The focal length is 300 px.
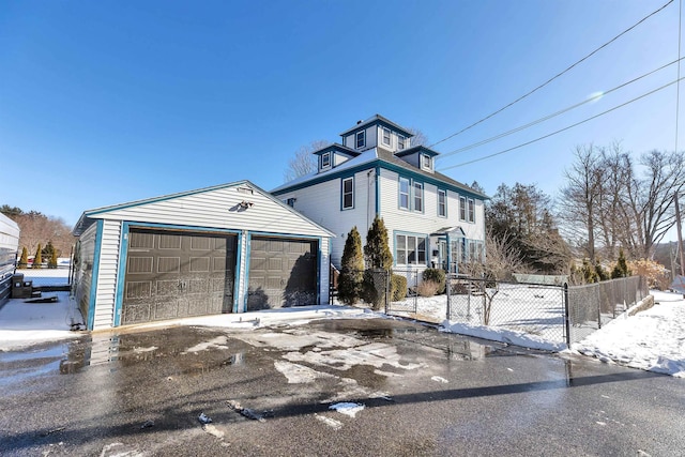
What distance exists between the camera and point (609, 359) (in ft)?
17.3

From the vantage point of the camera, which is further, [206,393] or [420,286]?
[420,286]

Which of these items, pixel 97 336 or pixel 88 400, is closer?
pixel 88 400

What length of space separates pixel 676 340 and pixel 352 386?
24.4ft

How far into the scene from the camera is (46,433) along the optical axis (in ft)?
8.81

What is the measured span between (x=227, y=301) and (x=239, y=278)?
732mm

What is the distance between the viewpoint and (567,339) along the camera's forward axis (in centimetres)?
582

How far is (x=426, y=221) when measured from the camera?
16.2 meters

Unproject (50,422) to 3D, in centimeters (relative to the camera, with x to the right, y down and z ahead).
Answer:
(-285, 189, 289)

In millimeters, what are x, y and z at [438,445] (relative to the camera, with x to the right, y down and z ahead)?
(828, 1879, 2562)

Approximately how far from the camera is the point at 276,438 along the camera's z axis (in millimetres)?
2629

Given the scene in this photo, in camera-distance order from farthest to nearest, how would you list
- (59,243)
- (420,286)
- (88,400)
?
(59,243) → (420,286) → (88,400)

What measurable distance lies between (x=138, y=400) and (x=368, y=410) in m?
2.61

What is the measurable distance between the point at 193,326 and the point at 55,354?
2.51m

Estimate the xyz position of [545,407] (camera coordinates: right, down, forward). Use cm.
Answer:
(230, 203, 337)

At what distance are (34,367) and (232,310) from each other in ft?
15.1

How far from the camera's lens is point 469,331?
7102 mm

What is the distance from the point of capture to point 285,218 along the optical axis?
10055 mm

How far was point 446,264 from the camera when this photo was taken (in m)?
16.7

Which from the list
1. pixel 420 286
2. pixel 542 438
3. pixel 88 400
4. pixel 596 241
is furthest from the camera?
pixel 596 241

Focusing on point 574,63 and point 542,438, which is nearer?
point 542,438

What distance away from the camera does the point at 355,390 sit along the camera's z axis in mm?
3723

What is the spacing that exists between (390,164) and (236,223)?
7974 millimetres
